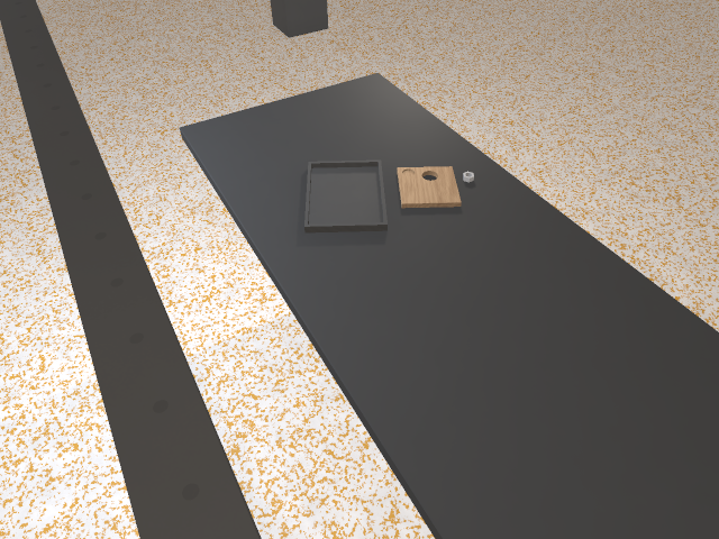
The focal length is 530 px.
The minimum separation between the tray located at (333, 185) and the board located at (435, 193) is 3.0 centimetres.
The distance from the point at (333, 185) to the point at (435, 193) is 19.2 centimetres.
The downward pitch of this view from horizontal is 46°.
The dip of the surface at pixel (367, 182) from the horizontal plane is 0°.
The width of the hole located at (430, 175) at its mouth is 3.1 centimetres.
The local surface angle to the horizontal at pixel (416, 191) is 0°.
